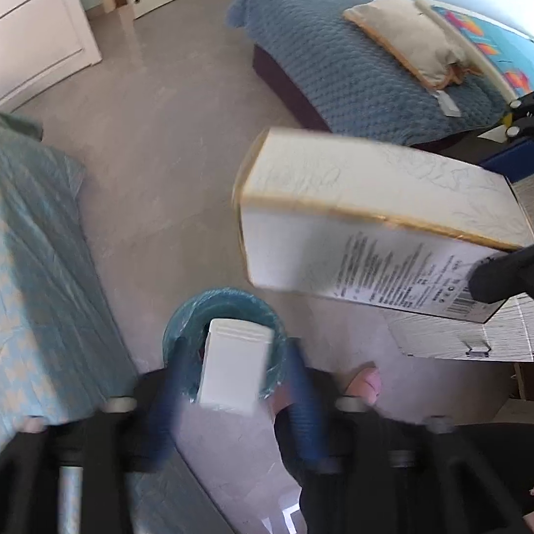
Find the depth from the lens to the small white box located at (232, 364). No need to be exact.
12cm
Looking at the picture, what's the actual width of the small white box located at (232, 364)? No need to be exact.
3cm
